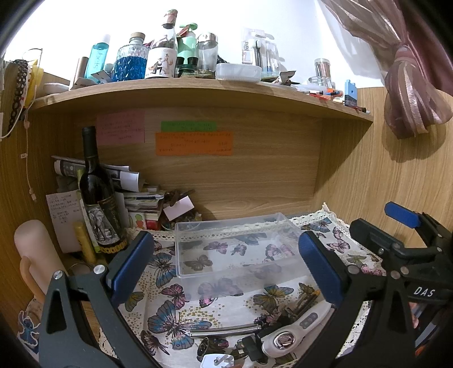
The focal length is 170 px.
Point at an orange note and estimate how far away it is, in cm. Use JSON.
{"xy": [194, 143], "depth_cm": 44.6}
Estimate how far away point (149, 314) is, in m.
0.198
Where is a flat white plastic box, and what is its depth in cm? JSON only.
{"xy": [237, 72], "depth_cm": 20.1}
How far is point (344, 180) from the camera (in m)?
0.439
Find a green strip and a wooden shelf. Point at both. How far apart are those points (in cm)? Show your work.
Green strip: at (188, 125), depth ≈ 42.8 cm
Wooden shelf: at (198, 93), depth ≈ 25.5 cm
Offset across the image ≈ 5.3 cm
Depth offset = 42.8 − 25.5 = 17.3 cm
Distance = √(offset across the image² + depth offset²) = √(5.3² + 17.3²) = 18.1 cm
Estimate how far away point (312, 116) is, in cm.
48.6
